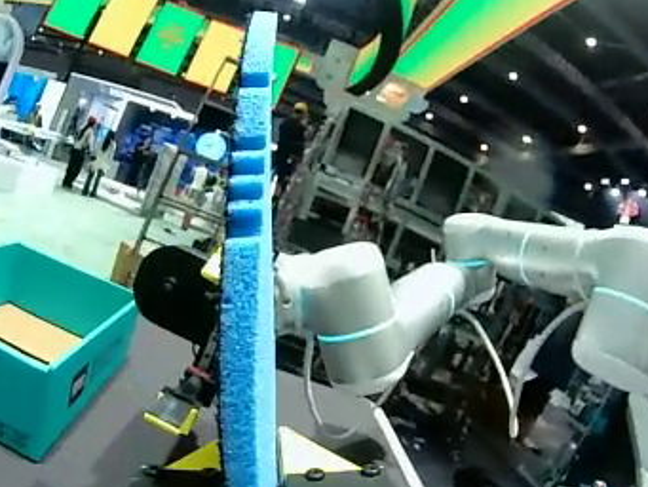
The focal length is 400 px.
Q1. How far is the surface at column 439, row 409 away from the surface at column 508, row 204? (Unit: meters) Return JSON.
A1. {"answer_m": 1.74}

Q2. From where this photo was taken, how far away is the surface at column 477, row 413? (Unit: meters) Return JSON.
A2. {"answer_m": 2.82}

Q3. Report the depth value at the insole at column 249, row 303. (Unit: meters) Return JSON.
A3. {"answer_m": 0.06}

